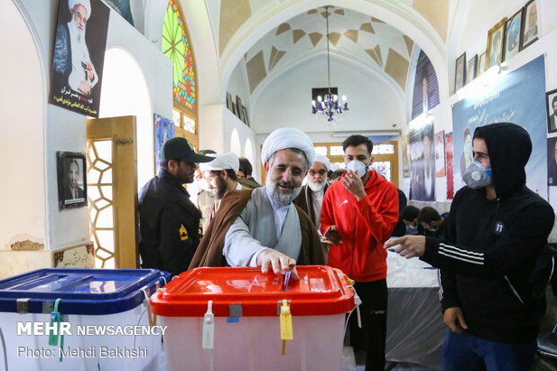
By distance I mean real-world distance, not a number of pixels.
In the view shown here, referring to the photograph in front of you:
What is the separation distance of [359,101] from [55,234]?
1176 centimetres

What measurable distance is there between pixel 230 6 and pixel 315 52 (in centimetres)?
550

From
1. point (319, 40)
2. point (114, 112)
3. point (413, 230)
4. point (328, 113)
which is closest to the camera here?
point (114, 112)

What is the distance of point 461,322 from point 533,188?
168 inches

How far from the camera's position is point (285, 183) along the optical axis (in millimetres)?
1401

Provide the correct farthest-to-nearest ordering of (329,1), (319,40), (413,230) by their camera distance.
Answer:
(319,40) > (329,1) > (413,230)

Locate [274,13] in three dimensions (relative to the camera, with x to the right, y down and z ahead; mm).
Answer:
(-82, -3906, 8133)

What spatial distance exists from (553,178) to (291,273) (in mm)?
4791

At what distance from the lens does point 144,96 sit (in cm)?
435

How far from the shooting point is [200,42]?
7420 millimetres

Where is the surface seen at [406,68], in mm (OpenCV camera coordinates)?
(4054, -3709, 11294)

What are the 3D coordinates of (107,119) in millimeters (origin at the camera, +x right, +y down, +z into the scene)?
(-1455, -562, 3043)

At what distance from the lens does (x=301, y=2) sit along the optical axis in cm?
817

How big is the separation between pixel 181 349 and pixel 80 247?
258 cm

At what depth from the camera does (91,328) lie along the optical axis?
859 millimetres

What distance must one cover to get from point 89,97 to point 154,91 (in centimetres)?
144

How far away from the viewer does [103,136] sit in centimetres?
306

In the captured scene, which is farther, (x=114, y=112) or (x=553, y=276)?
(x=114, y=112)

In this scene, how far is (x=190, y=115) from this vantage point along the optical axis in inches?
294

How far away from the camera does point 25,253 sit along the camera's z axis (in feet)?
8.52

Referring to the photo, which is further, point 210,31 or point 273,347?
point 210,31

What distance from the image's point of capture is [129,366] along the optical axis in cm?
90

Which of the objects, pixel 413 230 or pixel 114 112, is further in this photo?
pixel 413 230
